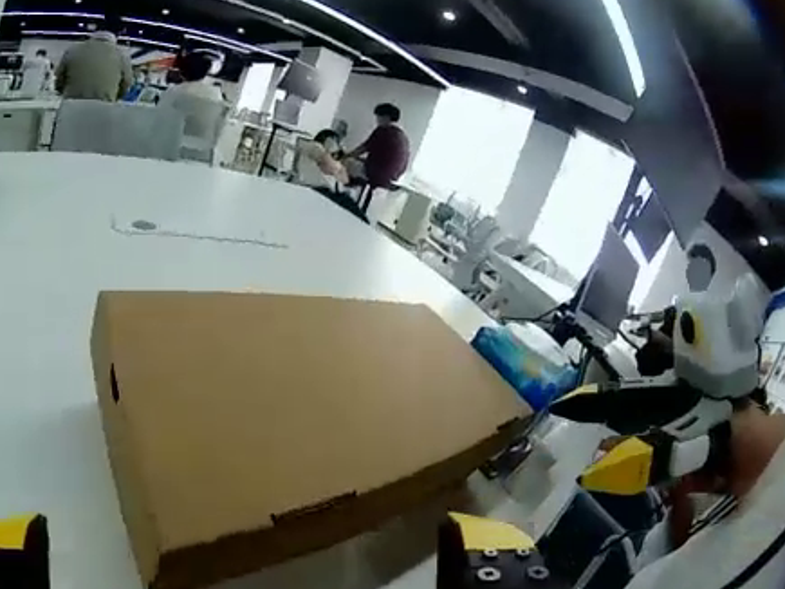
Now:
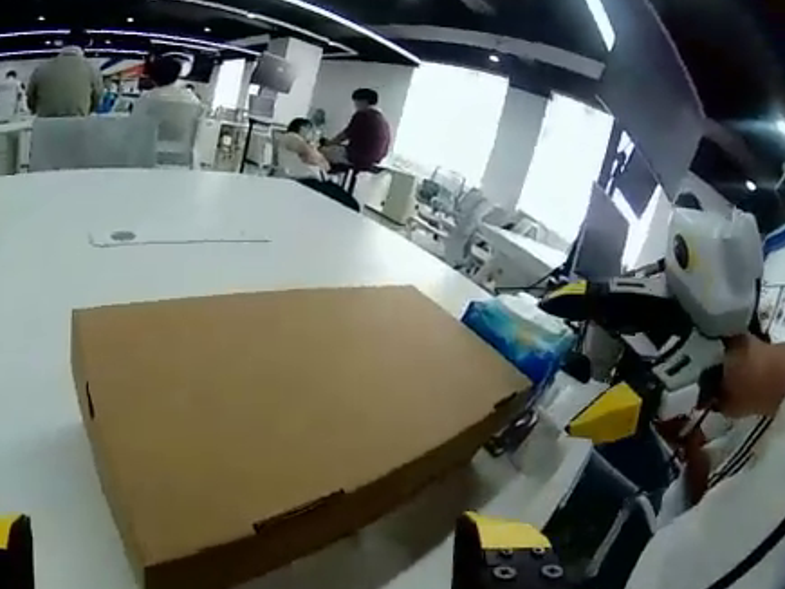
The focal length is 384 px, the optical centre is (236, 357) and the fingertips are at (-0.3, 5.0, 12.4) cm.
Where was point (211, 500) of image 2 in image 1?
[227, 492]
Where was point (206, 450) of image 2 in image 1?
[232, 441]
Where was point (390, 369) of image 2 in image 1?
[405, 381]
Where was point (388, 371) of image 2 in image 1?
[403, 383]
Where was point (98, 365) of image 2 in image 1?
[123, 349]
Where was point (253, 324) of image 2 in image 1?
[279, 323]
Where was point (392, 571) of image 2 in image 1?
[375, 583]
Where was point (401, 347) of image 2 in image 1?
[416, 362]
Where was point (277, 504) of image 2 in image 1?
[292, 500]
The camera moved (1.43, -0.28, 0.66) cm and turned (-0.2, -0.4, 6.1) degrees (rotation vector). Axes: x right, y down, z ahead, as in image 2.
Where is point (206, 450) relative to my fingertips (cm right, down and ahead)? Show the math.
Same point in image 1: (232, 441)
Lens distortion: small
With the camera's turn undone = (232, 441) rotated by (0.2, 0.4, -6.1) degrees = (244, 439)
Parallax in x = 244 - 206 = 38 px
Pixels from centre = 244 - 236 = 8 px
Depth = (focal length * move right - pixels from centre * move ahead) / parallax = (384 * 1.43 - 8 * 0.66) / 38 = (549.12 - 5.28) / 38 = 543.84 / 38 = 14.3 cm
Right of the camera = (x - centre x) * depth / focal length = (206 - 236) * 14.3 / 384 = -1.1 cm
Down from the camera = (y - centre y) * depth / focal length = (450 - 357) * 14.3 / 384 = 3.5 cm
From the fingertips = (right, down, depth) - fingertips = (-1.1, 3.5, 14.3) - (-0.3, 5.0, 12.4) = (-0.8, -1.5, 1.9) cm
Would the fingertips close on that exact spot? no
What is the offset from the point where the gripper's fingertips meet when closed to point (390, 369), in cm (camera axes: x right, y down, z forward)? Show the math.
Same point in image 1: (405, 381)
Lens distortion: too large to triangulate
Estimated depth: about 21.4 cm
Right of the camera: about 9.1 cm
Down from the camera: about 0.7 cm
From the fingertips = (right, down, depth) - fingertips = (9.1, 0.7, 21.4) - (-0.3, 5.0, 12.4) = (9.4, -4.3, 9.0) cm
Would the fingertips close on that exact spot? no
